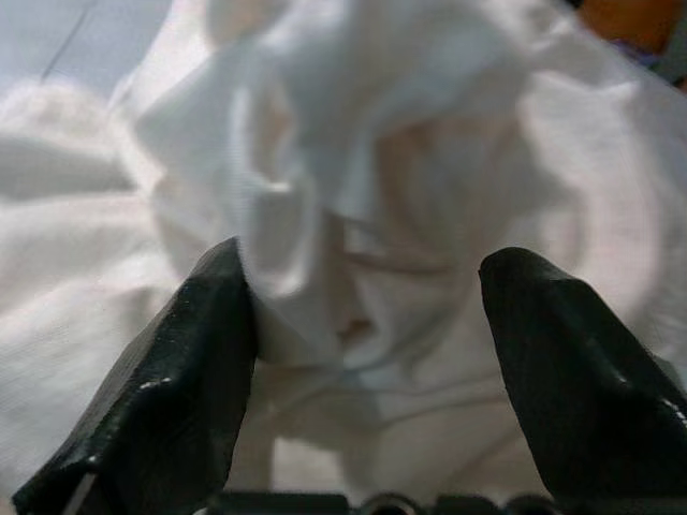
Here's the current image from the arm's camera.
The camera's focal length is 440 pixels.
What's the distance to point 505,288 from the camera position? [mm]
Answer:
about 86 mm
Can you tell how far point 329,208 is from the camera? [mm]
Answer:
about 74 mm
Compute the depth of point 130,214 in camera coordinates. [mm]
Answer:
about 115 mm
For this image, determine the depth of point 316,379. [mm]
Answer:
about 96 mm
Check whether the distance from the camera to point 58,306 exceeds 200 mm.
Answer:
nope
